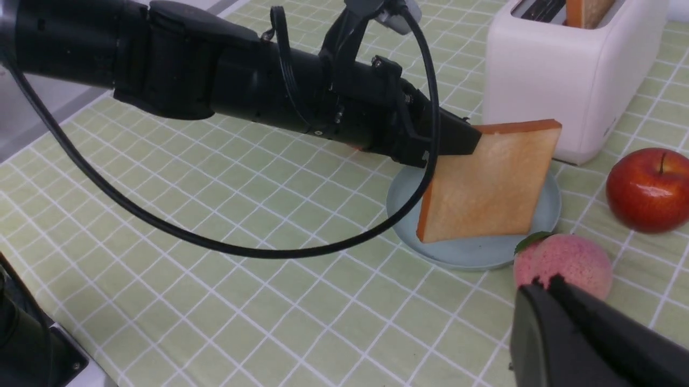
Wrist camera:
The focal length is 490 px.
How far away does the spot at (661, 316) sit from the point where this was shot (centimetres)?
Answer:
42.9 centimetres
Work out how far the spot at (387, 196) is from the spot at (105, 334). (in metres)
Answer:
0.349 metres
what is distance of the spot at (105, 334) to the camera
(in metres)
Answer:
0.542 metres
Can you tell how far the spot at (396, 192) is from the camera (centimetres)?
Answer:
57.6 centimetres
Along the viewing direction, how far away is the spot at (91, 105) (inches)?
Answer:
36.0 inches
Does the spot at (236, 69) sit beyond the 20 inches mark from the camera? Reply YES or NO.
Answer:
NO
